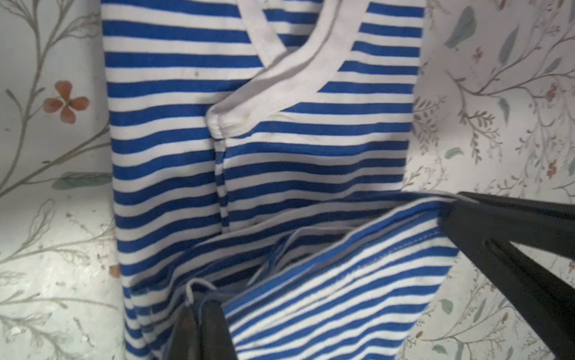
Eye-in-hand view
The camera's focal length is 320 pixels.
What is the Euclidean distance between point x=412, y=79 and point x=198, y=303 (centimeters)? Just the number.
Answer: 15.4
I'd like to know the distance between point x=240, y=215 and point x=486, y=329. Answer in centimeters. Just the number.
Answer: 30.1
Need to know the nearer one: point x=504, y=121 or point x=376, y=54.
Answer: point x=376, y=54
